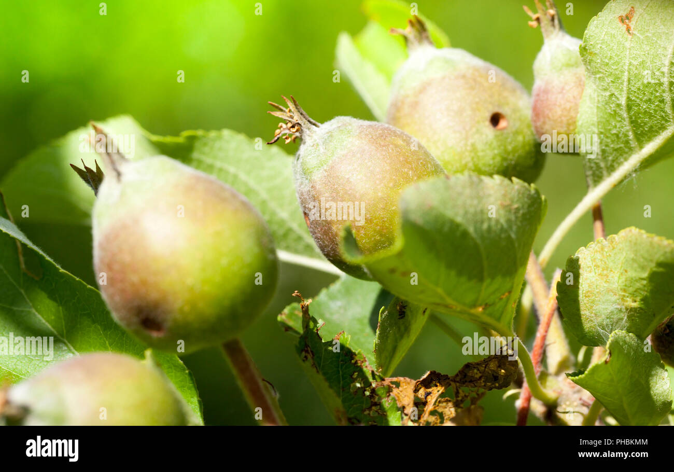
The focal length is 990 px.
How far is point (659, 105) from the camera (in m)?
0.15
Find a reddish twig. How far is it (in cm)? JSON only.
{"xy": [538, 348], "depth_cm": 15.4}
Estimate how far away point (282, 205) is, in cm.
19.6
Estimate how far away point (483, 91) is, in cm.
16.2
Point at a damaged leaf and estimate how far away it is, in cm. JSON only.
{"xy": [390, 393], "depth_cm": 14.4}
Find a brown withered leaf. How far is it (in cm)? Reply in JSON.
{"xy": [441, 389], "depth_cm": 14.5}
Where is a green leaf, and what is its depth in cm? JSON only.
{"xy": [460, 247], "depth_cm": 12.1}
